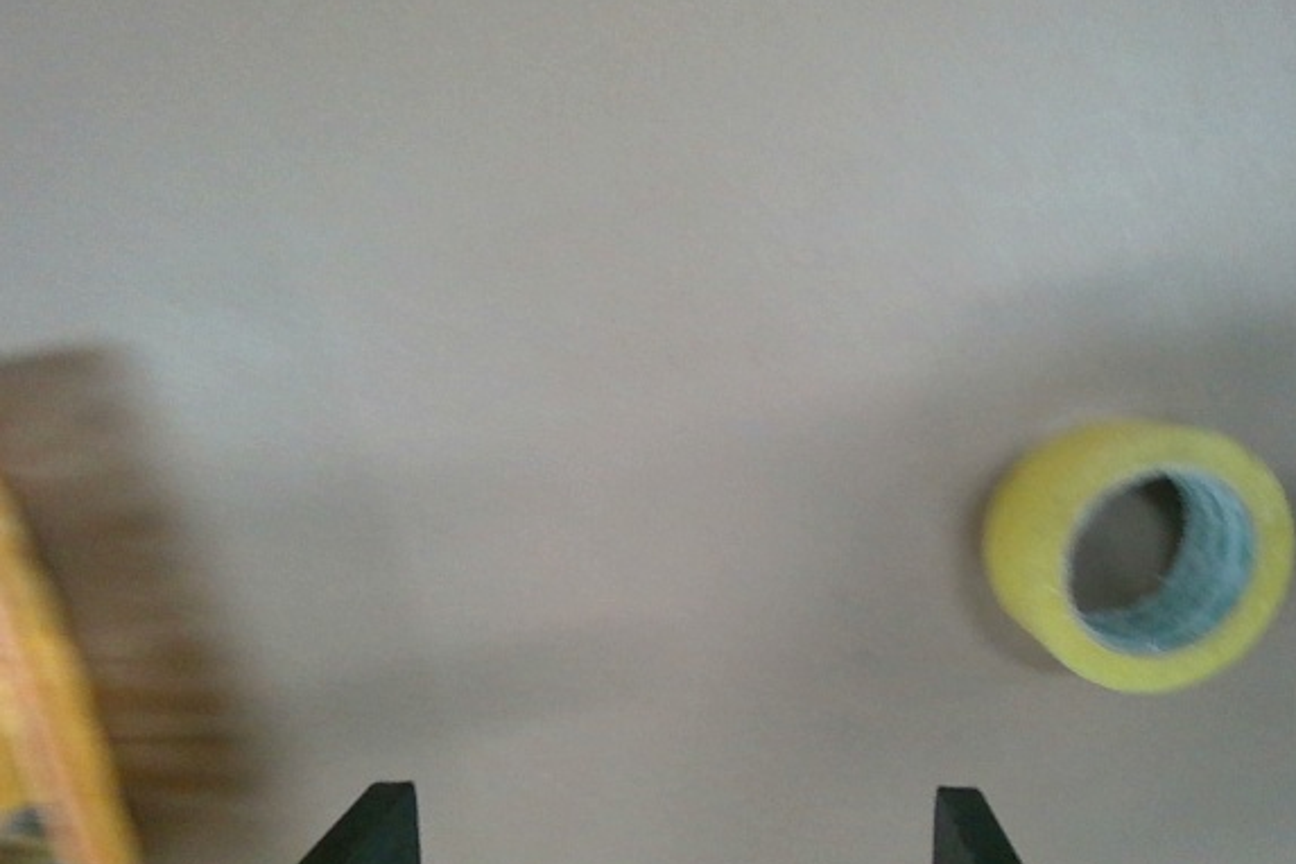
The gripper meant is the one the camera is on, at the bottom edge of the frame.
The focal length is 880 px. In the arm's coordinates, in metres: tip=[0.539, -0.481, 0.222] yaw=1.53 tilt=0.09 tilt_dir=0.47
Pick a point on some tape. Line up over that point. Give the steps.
Tape: at (1163, 643)
Spot straight below the gripper: (683, 561)
Gap right in the image ~ 0.203 m
Gap up in the image ~ -0.034 m
Image right, in the arm's axes = (cos(yaw), sin(yaw)) = (cos(1.53), sin(1.53)) = (0.041, 0.999)
Image up, in the arm's axes = (-sin(yaw), cos(yaw)) = (-0.999, 0.041)
Move = gap right * image right + gap up * image up = 0.203 * (0.041, 0.999) + (-0.034) * (-0.999, 0.041) = (0.042, 0.201) m
Goal = tip + move = (0.539, -0.481) + (0.042, 0.201) = (0.581, -0.280) m
Length of the move = sqrt(0.042**2 + 0.201**2) = 0.205 m
Lined up before moving (within 0.02 m)? 0.205 >= 0.02, so no
